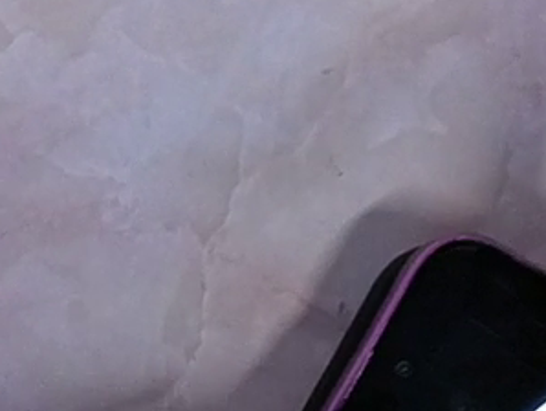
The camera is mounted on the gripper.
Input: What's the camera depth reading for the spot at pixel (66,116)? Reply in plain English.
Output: 13.4cm.
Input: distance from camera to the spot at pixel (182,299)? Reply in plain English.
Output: Roughly 12.7cm.
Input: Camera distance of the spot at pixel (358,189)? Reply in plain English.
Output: 13.5cm.
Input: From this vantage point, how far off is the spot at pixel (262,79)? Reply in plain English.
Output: About 13.8cm.
